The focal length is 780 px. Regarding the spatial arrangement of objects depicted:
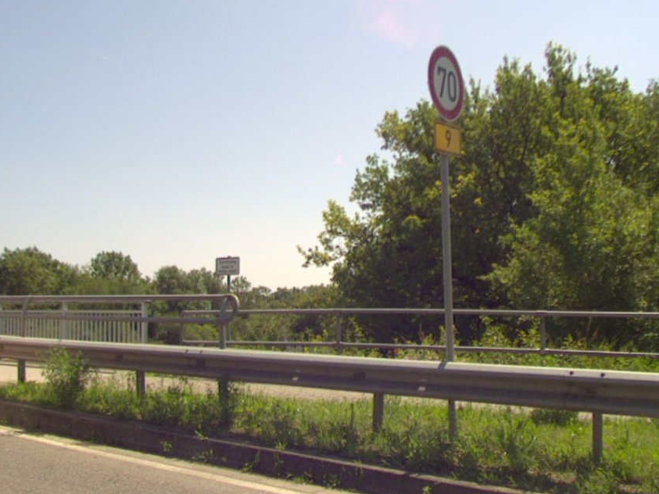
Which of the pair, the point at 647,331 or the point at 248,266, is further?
the point at 647,331

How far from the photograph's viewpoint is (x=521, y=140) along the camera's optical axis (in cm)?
2695

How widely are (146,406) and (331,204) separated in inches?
674

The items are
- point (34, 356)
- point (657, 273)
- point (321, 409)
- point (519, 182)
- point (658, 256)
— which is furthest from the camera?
point (519, 182)

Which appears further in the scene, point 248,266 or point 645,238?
point 645,238

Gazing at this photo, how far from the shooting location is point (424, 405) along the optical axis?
8.23 metres

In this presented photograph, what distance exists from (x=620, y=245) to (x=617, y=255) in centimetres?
167

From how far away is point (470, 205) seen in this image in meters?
22.9

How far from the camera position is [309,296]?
35150 millimetres

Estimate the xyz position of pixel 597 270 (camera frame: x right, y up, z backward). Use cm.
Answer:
(553, -50, -1656)

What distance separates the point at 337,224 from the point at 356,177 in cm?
574

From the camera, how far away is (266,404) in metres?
8.05

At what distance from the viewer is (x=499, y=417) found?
7.71 m

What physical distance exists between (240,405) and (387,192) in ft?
71.0

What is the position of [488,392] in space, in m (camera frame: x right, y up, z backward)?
(1.22, -1.10, -6.07)

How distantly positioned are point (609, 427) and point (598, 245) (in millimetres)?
9999

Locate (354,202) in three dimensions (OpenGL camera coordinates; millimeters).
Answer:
(909, 1588, -29646)

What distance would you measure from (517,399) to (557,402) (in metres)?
0.31

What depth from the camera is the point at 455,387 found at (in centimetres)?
617

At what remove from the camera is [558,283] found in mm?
18644

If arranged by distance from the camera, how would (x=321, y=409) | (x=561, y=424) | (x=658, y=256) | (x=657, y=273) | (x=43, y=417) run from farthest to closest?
(x=658, y=256) > (x=657, y=273) > (x=43, y=417) > (x=321, y=409) > (x=561, y=424)

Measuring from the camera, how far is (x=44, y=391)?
32.3 ft

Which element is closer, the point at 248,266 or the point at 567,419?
the point at 567,419
